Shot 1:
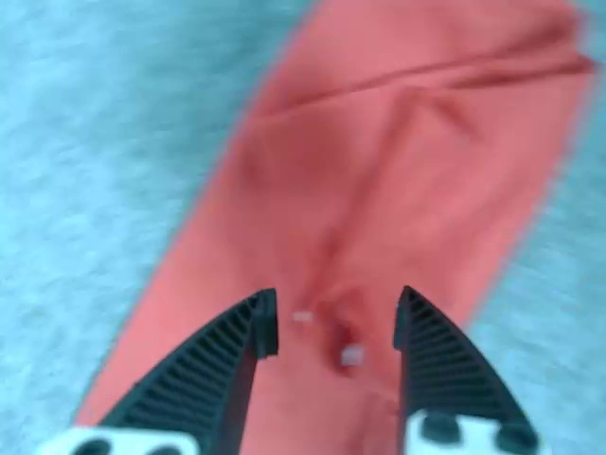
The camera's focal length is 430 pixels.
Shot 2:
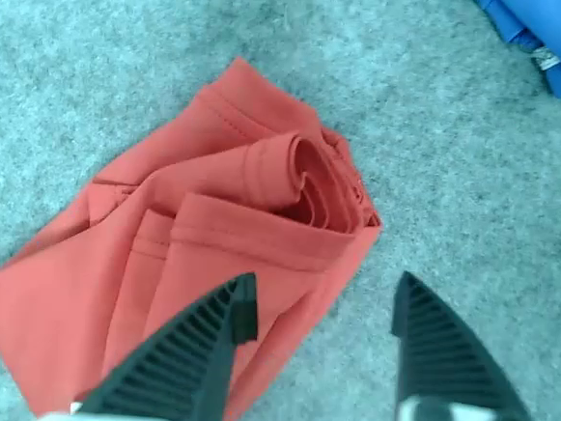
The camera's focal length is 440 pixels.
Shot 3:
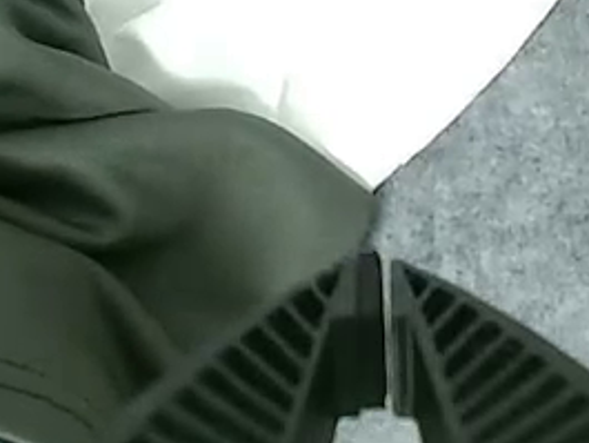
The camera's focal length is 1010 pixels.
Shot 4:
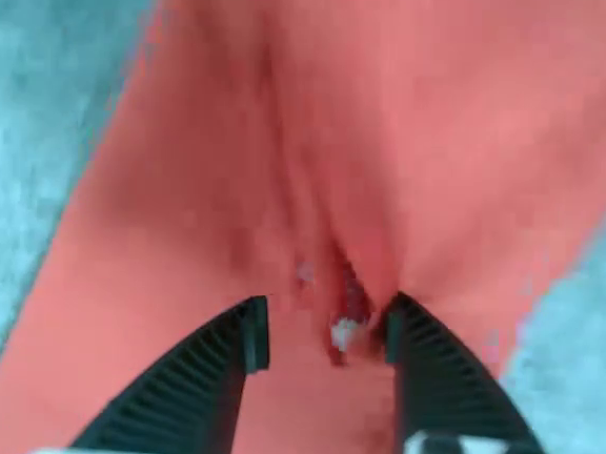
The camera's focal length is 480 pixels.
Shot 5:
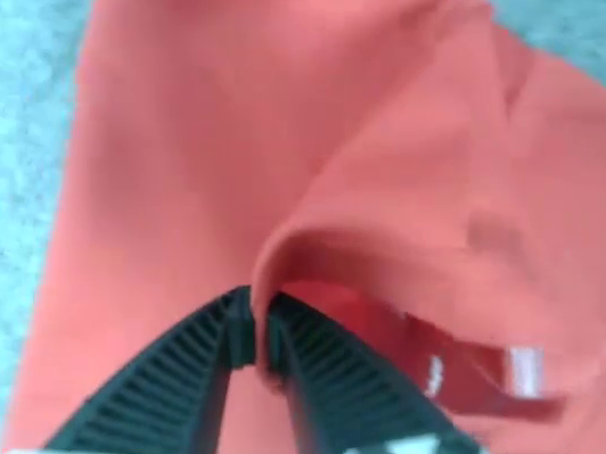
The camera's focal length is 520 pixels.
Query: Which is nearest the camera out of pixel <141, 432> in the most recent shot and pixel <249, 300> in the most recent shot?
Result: pixel <141, 432> in the most recent shot
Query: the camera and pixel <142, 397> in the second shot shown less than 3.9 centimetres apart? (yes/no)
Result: No
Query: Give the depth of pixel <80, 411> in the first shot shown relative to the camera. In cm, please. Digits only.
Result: 21.8
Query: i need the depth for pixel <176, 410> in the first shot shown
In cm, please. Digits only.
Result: 8.3
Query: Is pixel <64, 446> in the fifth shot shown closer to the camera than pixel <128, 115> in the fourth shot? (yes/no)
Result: Yes
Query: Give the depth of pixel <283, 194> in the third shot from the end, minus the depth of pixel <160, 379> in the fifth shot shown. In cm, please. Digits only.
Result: 17.4
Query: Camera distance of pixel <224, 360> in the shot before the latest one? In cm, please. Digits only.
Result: 10.4
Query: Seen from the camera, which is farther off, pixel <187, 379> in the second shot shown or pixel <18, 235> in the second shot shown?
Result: pixel <18, 235> in the second shot shown
